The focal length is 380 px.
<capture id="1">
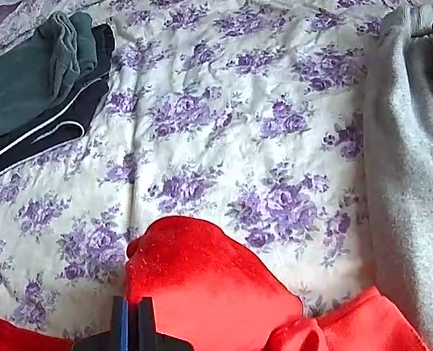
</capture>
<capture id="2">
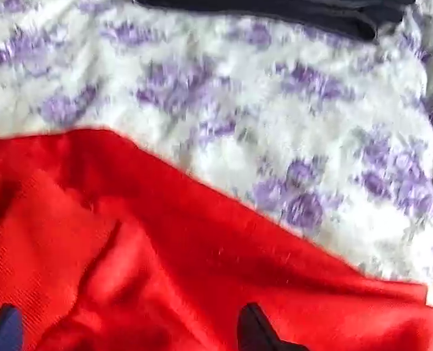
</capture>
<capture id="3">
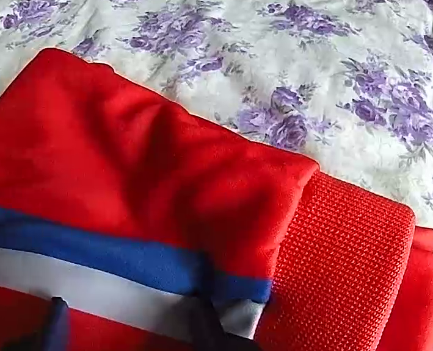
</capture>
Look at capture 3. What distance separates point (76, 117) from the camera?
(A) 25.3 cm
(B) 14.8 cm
B
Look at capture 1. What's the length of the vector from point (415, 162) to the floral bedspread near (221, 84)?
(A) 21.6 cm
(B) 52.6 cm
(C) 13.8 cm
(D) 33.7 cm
A
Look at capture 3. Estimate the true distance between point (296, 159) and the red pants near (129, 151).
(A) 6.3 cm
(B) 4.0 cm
A
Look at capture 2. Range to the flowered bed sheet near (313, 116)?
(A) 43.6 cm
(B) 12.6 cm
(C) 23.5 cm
C
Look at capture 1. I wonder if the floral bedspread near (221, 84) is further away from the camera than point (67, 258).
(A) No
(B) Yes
B
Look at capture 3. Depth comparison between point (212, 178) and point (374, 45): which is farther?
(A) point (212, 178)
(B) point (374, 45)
B
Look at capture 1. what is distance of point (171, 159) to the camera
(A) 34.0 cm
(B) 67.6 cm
A
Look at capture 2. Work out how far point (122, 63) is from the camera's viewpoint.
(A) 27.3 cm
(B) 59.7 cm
A
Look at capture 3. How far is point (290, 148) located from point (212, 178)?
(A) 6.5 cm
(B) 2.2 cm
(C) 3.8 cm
A
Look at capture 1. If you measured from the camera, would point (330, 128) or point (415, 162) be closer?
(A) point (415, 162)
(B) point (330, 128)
A
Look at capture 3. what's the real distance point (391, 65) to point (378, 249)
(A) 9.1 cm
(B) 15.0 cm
B
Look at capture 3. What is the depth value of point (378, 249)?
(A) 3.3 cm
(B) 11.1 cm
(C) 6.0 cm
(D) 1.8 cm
B
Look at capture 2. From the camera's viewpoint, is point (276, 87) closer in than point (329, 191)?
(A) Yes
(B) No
B
